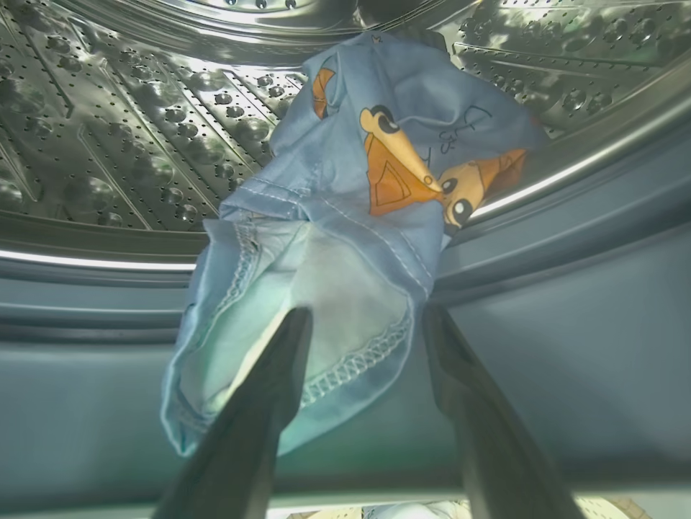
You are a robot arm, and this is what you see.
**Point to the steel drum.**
(98, 107)

